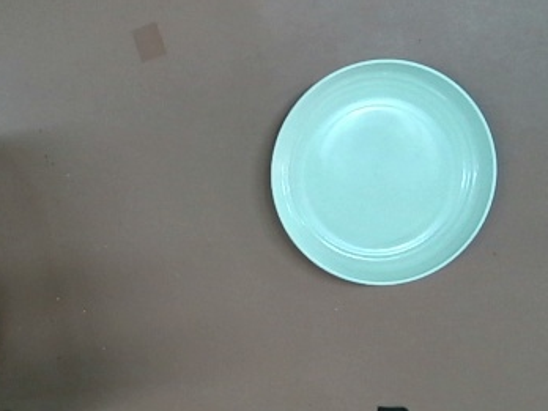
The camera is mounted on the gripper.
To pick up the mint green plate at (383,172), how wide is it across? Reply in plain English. The mint green plate at (383,172) is approximately 19.8 cm in width.
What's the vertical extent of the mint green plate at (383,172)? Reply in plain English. In this pose, the height of the mint green plate at (383,172) is 1.7 cm.
